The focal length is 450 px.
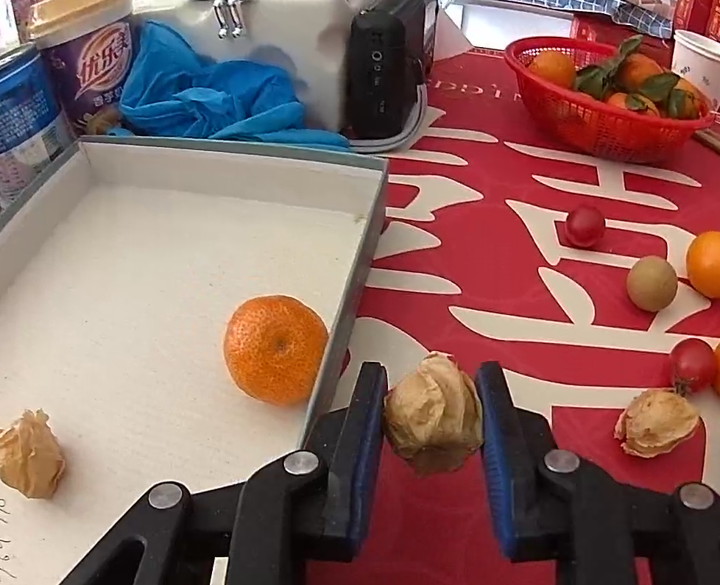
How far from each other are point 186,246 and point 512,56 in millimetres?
249

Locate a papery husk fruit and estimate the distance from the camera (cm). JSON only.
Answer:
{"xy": [433, 413], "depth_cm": 10.0}

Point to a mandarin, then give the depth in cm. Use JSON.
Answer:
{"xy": [276, 348], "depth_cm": 14.2}

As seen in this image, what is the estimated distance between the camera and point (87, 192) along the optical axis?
0.834ft

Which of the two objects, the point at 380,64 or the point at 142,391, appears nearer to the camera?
the point at 142,391

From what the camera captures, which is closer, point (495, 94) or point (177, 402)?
point (177, 402)

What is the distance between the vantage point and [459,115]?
0.31m

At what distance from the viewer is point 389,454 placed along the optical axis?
14.9 cm

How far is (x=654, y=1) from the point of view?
102.4 centimetres

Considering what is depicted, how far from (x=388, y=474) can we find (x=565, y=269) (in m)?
0.13

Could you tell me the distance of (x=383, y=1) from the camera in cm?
25.0

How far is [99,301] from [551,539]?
20.9cm

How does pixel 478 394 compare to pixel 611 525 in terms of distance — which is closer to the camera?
pixel 611 525

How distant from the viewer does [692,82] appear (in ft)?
0.94

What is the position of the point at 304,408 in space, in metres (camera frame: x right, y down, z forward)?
(-0.021, 0.042, 0.160)

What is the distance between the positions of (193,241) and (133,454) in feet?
0.37

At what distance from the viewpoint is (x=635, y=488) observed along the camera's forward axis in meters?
0.07

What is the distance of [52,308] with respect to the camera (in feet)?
0.63

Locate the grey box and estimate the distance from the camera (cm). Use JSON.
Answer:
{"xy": [366, 232], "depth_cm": 17.9}

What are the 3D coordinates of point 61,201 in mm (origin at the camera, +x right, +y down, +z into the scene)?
(-189, -52, 234)
